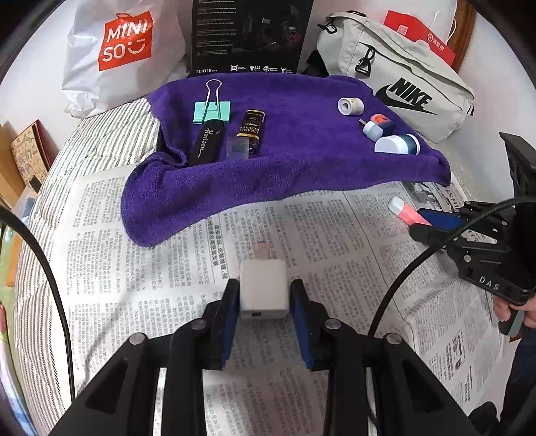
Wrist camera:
The distance between the lens and the purple towel is 226 millimeters.
Of the small white charger block and the binder clip at pixel (216, 109), the shallower in depth is the small white charger block.
The true width of the small white charger block is 26 millimeters.
